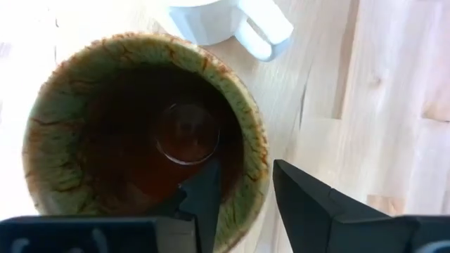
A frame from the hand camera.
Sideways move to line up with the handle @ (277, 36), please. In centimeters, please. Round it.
right: 2

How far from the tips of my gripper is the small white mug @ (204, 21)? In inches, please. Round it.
3

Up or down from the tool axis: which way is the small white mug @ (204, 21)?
up

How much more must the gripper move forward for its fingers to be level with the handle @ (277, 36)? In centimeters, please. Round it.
4

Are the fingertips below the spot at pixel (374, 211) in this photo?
no

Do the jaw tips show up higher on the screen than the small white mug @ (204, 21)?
no

